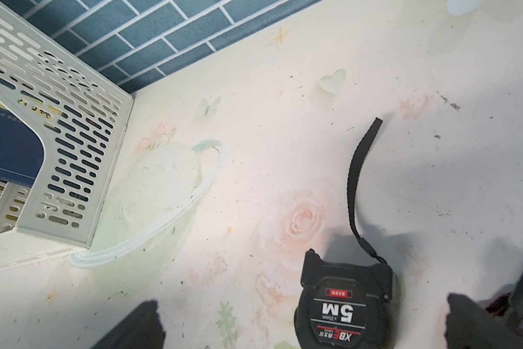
Left of the end effector or right of it, where's the black tape measure @ column 348, row 307? Tell me briefly.
Answer: I'm going with right.
Determine the axial distance between the fingertips and the black tape measure @ column 348, row 307. Answer in inches. Tell me briefly.
Answer: Approximately 2.7 inches.
